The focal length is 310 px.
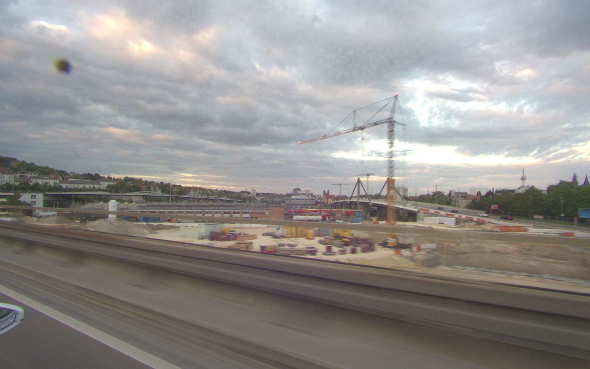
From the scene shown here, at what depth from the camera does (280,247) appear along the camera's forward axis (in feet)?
162

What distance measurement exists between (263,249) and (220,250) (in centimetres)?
806

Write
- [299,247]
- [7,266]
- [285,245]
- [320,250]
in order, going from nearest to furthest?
[7,266] → [299,247] → [320,250] → [285,245]

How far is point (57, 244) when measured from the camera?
5.89m

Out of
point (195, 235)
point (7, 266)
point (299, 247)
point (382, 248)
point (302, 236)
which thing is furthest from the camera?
point (195, 235)

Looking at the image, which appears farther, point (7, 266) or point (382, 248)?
point (382, 248)

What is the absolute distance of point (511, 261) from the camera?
66925 mm

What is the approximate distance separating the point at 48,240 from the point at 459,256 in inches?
3200

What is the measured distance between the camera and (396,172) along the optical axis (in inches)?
2920

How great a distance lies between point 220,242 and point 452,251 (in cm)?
5481

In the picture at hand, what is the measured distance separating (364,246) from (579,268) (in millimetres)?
46519

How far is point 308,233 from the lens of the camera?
67.6m

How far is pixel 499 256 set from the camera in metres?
68.6

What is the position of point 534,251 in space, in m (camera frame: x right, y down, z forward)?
(52.58, 14.21, 67.02)

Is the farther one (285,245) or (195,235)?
(195,235)

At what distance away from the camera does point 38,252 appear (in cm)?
670

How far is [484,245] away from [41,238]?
84133 millimetres

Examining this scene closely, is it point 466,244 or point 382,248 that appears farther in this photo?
point 466,244

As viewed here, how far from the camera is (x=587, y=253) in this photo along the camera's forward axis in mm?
61491

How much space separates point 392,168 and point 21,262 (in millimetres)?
74489

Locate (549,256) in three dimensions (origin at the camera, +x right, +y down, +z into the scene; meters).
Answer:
(54.32, 14.86, 65.05)

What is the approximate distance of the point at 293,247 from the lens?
55885mm

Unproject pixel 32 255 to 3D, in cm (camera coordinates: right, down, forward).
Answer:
(-552, 144, 643)
